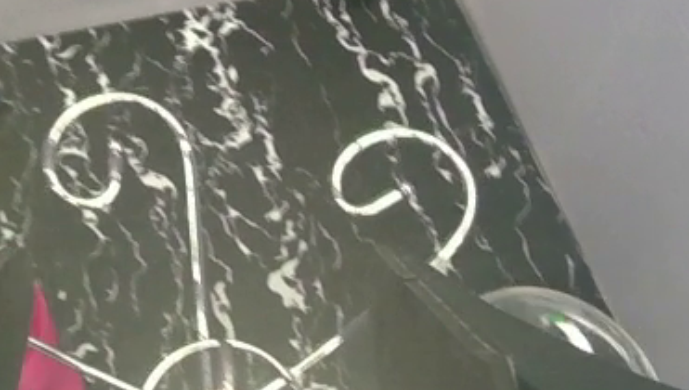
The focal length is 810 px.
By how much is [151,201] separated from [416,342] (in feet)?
1.81

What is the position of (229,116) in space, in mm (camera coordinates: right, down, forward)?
(-102, -69, 697)

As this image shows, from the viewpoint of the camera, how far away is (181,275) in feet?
2.04

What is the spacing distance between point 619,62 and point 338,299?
0.26 m

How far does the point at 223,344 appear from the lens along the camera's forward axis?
1.969ft

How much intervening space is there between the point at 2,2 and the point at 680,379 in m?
0.61

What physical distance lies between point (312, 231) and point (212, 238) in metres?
0.08

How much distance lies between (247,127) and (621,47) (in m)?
0.30

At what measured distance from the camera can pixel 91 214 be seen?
63.6 cm

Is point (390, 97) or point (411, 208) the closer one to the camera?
point (411, 208)

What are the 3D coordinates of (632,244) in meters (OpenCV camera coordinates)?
(0.203, 0.034, 0.622)

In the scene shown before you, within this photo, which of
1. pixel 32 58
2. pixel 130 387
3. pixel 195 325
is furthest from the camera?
pixel 32 58

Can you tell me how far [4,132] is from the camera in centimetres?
65.9

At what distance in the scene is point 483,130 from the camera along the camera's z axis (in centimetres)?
72.6

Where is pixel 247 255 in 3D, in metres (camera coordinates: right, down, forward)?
(-0.078, 0.048, 0.641)

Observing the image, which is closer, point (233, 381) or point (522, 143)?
point (233, 381)

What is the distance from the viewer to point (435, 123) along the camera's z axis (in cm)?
72.4

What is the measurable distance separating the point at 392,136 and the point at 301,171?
8.8 centimetres

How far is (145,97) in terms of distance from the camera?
0.69 meters

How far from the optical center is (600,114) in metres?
0.62

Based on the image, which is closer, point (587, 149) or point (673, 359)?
point (673, 359)

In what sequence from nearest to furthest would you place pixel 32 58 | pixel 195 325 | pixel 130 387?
pixel 130 387 < pixel 195 325 < pixel 32 58

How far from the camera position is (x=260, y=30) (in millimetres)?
746
